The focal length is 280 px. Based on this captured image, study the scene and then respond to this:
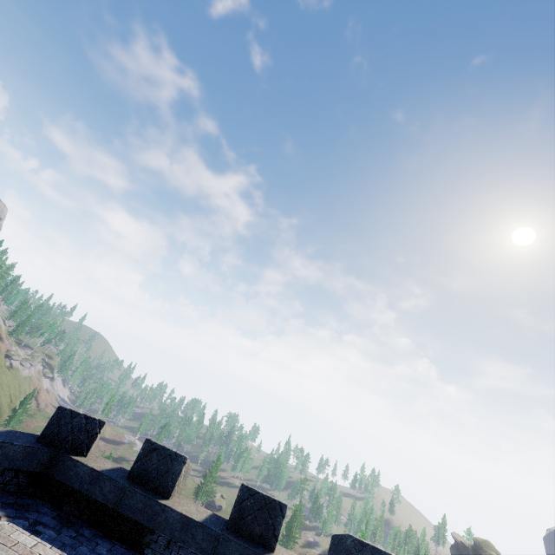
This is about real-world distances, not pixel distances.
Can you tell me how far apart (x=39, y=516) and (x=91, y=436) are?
1794 millimetres

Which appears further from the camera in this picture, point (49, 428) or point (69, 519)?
point (49, 428)

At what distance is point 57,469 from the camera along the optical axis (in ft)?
24.2

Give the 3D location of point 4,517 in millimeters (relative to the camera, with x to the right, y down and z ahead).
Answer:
(-6001, 5276, 6105)

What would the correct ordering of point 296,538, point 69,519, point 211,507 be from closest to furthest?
point 69,519 < point 296,538 < point 211,507

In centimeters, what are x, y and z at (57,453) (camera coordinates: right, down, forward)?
(-595, 478, 751)

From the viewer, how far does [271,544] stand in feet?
23.1

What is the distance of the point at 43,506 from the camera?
689 cm

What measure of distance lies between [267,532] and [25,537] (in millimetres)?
5240

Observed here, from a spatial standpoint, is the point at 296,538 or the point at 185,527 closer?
the point at 185,527

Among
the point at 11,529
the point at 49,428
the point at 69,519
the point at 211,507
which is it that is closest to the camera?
the point at 11,529

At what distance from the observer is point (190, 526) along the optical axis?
22.7 ft

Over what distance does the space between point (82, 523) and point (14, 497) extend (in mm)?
1778

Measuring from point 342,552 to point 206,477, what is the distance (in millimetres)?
82144

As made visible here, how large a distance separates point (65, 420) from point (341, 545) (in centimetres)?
826

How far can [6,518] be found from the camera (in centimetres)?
610

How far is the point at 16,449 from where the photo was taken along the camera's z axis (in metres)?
6.99

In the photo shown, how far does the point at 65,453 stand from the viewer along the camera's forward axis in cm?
757

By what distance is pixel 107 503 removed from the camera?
709cm

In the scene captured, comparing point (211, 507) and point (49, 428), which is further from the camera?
point (211, 507)

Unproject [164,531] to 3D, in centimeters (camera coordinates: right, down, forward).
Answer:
(-280, 628, 688)

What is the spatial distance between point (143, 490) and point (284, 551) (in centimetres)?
406

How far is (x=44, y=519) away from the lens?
21.3 ft
